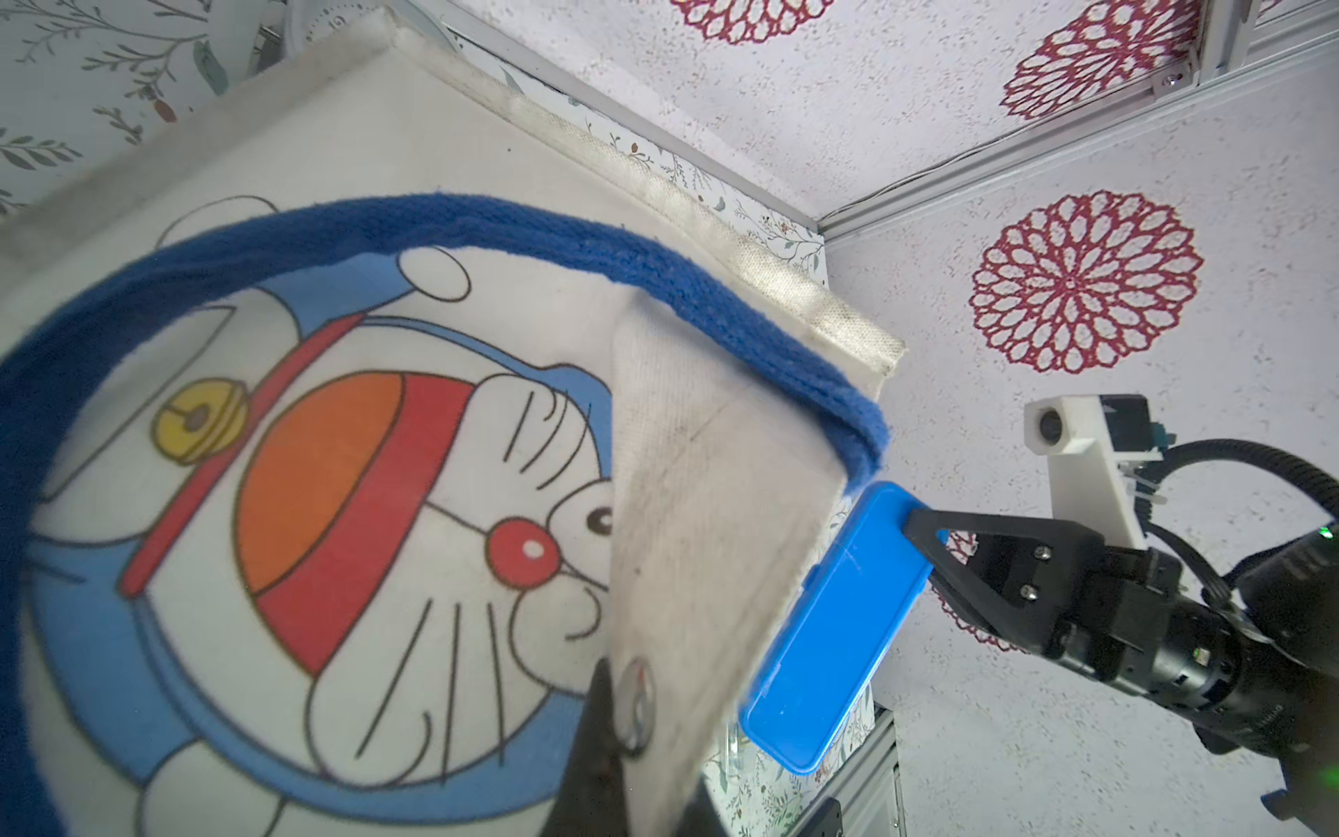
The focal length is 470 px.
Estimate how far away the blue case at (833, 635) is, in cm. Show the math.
True span ≈ 15.7 cm
Edge pixels: (765, 751), (915, 498)
Span in the image = √((915 - 765)² + (751 - 498)²) = 294 px
Distance from the camera = focal length · true span / span in the image = 470 · 15.7 / 294 = 25.1 cm
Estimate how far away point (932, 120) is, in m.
0.566
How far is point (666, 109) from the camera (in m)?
0.505
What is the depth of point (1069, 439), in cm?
26.4
